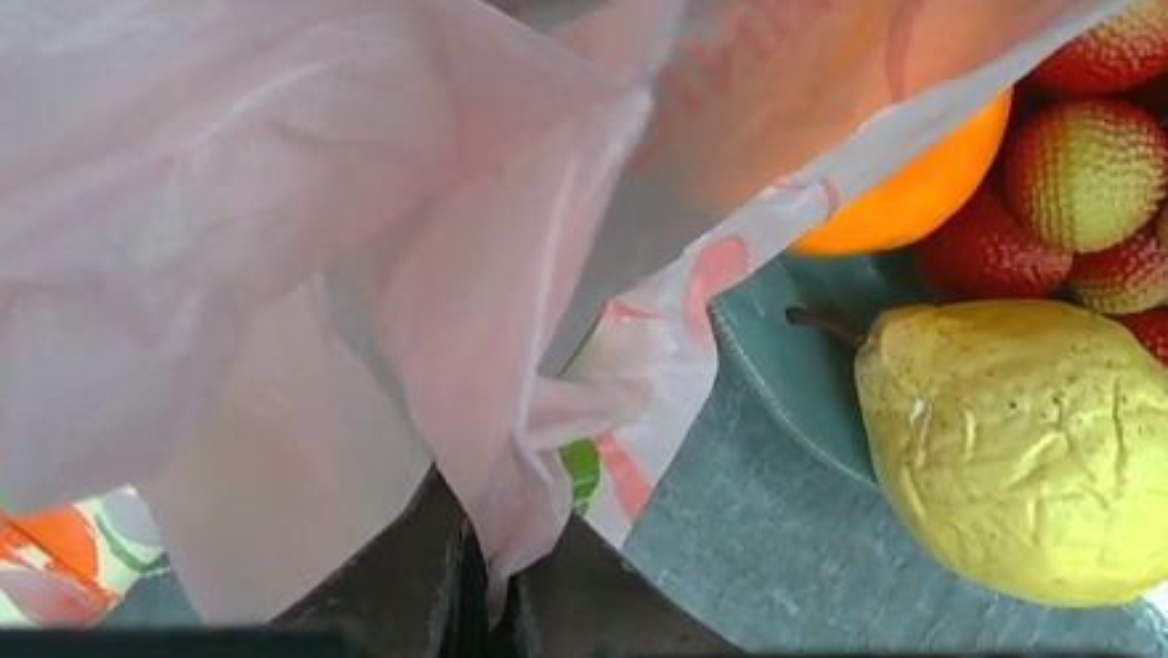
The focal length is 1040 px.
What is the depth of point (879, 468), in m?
0.263
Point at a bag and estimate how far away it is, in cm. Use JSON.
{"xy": [102, 72], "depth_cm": 15.5}
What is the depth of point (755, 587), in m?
0.317
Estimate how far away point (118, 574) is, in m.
0.281
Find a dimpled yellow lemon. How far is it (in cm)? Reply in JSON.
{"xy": [1047, 457], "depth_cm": 23.0}
